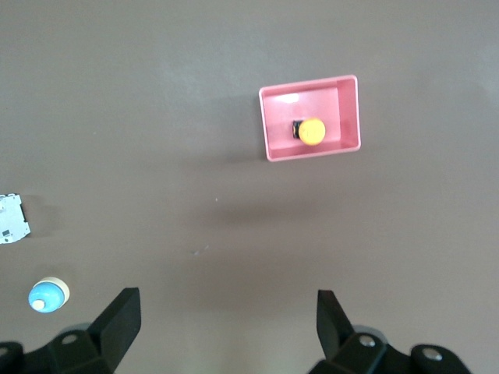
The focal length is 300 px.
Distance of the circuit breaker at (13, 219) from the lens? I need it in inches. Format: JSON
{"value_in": 20.1}

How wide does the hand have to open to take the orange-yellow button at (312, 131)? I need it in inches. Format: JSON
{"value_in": 1.6}

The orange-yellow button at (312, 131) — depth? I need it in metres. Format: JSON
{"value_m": 0.442}

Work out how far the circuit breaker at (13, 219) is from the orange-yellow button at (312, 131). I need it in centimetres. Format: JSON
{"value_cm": 51.9}

